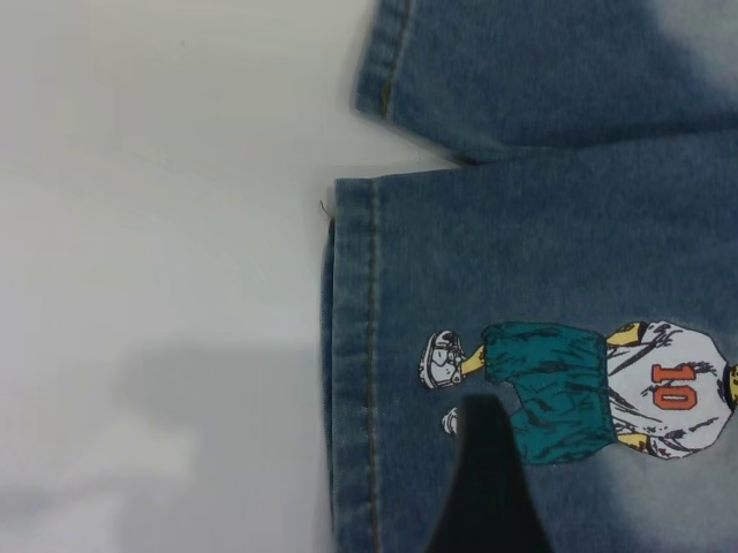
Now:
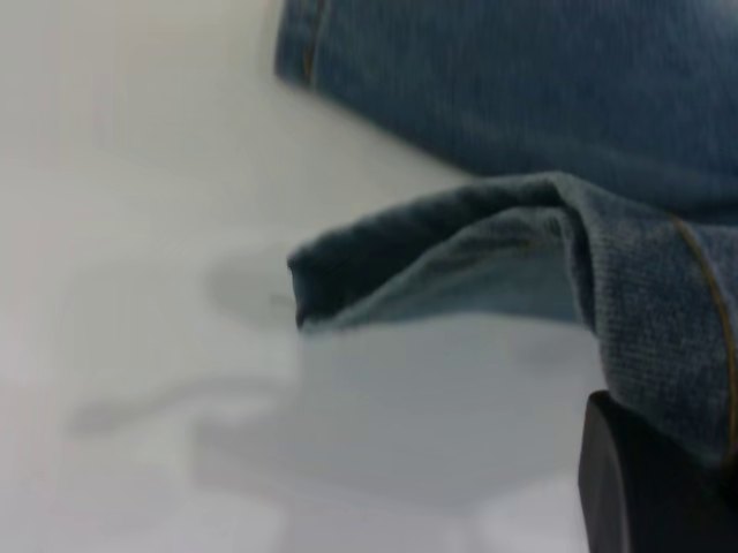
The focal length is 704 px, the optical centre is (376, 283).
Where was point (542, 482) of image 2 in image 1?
hidden
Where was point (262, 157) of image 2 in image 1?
[306, 113]
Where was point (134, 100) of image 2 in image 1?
[204, 42]
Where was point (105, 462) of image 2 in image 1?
[107, 344]
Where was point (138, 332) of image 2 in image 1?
[165, 236]
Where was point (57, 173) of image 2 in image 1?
[122, 85]
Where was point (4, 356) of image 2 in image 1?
[35, 229]
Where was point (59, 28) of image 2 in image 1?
out of view
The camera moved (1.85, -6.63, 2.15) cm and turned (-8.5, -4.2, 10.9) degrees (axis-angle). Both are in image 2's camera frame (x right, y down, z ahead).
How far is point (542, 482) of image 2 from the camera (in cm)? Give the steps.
Match in image 1: hidden, so can't triangulate
Depth by eye ≈ 27.7 cm
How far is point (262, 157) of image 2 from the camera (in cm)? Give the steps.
Match in image 1: (306, 113)
Lens distortion: small
With the camera's turn undone = (306, 113) rotated by (8.5, 4.2, -10.9) degrees = (313, 12)
Shift in y = 12 - 157 = -145 px
Pixels from centre = 12 - 283 = -271 px
Depth = (focal length * move down - pixels from centre * move ahead) / shift = (704 * (-6.63) - (-271) * 2.15) / (-145) = (-4667.52 - (-582.65)) / (-145) = -4084.87 / (-145) = 28.2 cm
